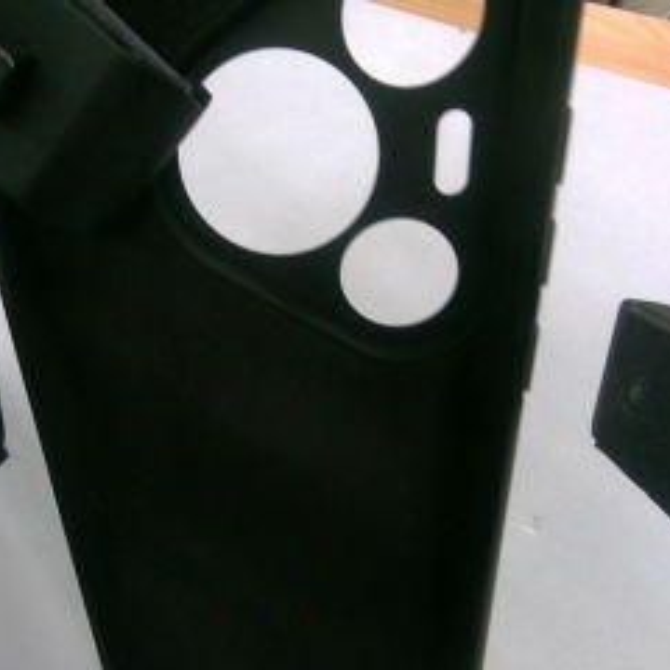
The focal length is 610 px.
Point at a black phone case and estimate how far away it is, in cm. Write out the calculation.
Pixel: (280, 439)
Edges: (15, 334), (534, 334)
Size in the image = 534 − 15 = 519 px
True size ≈ 6.9 cm
Distance = focal length × true size / size in the image = 610 × 6.9 / 519 = 8.1 cm
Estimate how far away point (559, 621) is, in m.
0.182
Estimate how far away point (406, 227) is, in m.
0.290
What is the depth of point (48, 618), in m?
0.209
